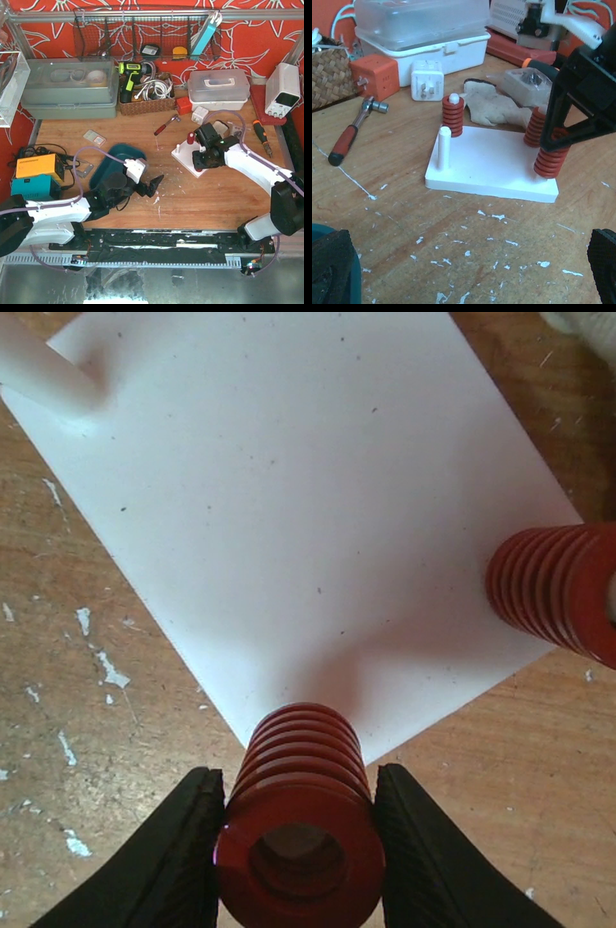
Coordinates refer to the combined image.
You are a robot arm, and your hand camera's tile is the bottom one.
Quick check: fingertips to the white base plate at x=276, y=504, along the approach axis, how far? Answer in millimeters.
75 millimeters
